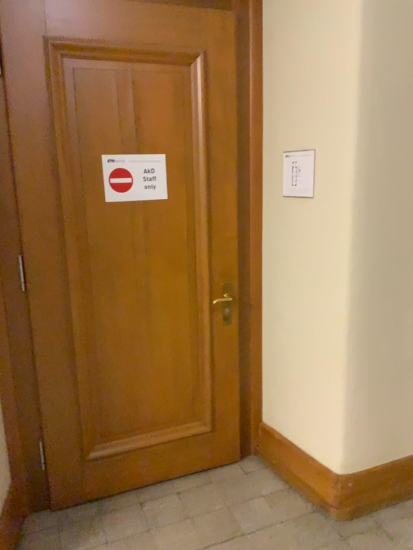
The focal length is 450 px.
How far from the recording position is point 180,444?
8.20 feet

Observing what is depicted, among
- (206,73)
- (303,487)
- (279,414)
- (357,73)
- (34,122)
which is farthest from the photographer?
(279,414)

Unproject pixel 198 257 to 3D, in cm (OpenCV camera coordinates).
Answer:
(-4, -6, 232)

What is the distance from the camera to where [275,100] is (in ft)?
7.34

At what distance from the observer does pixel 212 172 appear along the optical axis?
2281 millimetres

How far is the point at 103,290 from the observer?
218 centimetres

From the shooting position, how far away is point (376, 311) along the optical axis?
6.78 ft

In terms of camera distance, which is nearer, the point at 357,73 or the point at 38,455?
the point at 357,73

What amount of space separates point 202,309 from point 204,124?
3.06ft

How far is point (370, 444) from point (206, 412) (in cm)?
85

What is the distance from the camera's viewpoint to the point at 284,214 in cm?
230

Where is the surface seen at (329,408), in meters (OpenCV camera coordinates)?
(0.59, 0.67, 2.17)

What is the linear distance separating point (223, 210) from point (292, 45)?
0.83 meters

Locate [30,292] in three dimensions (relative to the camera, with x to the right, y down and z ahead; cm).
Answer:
(-80, 11, 206)

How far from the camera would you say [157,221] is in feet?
7.29

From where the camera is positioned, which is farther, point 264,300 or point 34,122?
point 264,300

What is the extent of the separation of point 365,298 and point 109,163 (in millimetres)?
1321

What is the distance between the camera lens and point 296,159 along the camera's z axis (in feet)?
7.04

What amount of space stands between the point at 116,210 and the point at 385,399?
1579 mm

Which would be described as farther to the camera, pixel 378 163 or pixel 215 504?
pixel 215 504

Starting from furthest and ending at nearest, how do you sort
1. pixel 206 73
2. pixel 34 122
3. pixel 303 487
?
pixel 303 487 > pixel 206 73 > pixel 34 122

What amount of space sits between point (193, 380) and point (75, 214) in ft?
3.52

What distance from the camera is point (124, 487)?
241 centimetres
